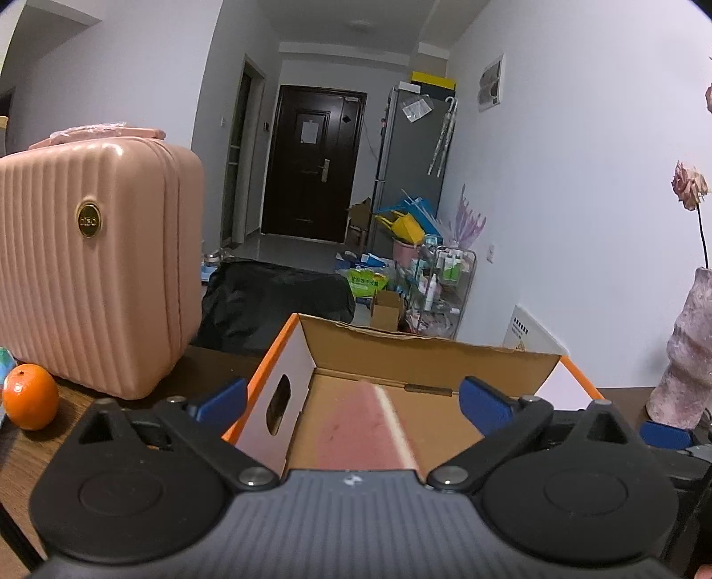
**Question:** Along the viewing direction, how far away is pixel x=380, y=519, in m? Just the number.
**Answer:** 0.047

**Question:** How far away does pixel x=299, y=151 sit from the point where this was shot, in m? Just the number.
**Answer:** 4.077

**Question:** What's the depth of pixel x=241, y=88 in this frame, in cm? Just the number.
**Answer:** 289.0

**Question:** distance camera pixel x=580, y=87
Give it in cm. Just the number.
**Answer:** 82.2

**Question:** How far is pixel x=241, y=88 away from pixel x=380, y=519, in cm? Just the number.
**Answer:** 381.9

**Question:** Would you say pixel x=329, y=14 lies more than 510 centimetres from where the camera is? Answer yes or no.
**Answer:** no

